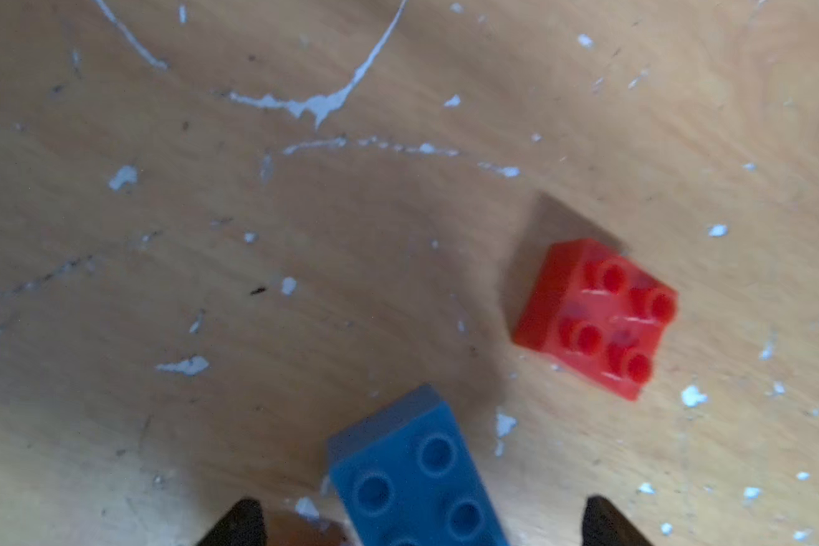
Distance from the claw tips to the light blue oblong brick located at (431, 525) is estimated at 5 mm.
